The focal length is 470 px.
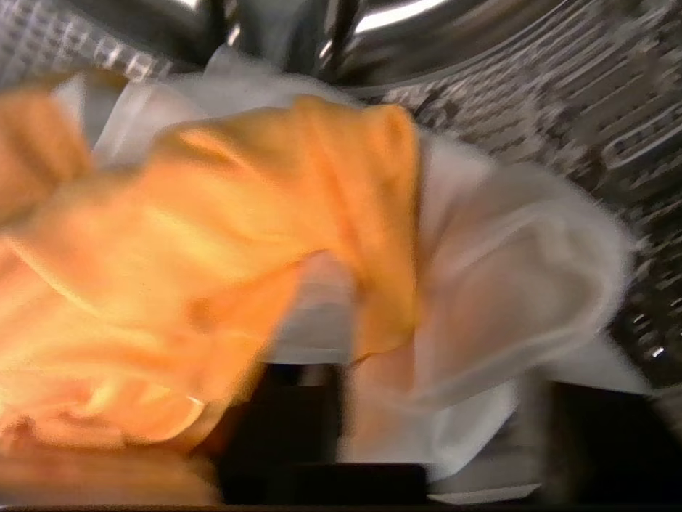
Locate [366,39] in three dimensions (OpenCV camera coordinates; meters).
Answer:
(0.026, -0.209, 0.449)

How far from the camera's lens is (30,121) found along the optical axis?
0.227m

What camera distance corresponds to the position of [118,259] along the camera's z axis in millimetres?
127

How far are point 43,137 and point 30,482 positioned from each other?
0.507ft

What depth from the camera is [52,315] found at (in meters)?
0.132

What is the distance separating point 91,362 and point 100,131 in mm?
132

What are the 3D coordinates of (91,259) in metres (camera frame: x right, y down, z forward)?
(-0.064, 0.001, 0.128)

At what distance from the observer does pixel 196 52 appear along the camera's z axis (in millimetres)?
423

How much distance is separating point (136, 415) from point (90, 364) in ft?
0.064

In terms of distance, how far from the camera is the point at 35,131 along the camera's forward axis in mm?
226

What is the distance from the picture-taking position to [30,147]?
0.735 ft

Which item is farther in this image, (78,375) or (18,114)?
(18,114)

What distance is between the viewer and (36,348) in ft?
0.429

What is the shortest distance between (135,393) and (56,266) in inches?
1.56

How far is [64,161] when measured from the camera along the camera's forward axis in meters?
0.222

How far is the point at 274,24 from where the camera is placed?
0.423 meters

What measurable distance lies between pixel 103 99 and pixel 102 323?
0.145 metres

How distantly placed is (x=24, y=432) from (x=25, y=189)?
0.120 meters

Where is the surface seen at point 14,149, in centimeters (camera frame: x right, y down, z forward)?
(-14.6, -4.8, 22.4)
